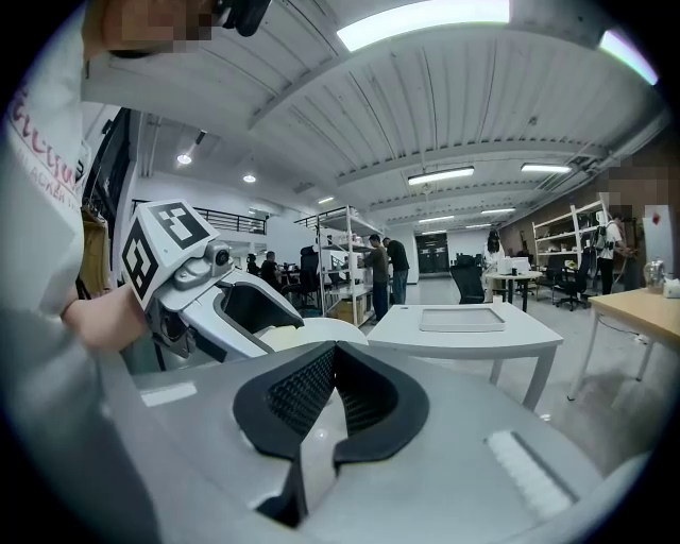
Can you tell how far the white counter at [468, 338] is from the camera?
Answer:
46.2 cm
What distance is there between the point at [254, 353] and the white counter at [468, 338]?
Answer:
65.9 cm
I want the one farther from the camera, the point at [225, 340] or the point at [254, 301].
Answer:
the point at [254, 301]
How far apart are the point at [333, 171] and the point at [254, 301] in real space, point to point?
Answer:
307.5 cm
